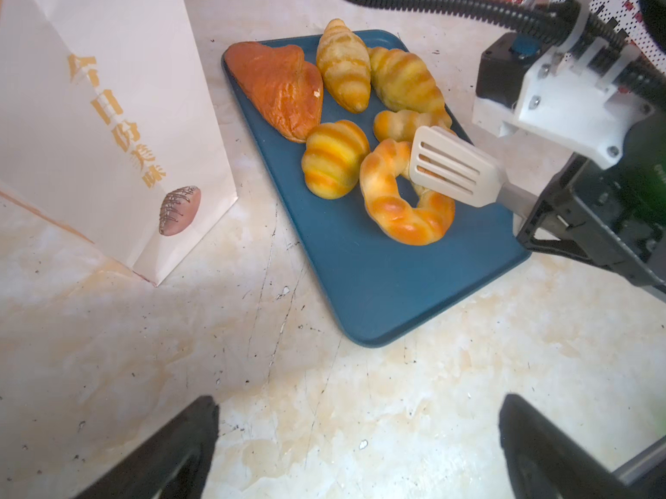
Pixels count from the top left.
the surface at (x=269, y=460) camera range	0.233 metres.
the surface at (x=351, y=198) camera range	0.327 metres.
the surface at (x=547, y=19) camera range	0.136 metres.
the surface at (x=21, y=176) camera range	0.137 metres.
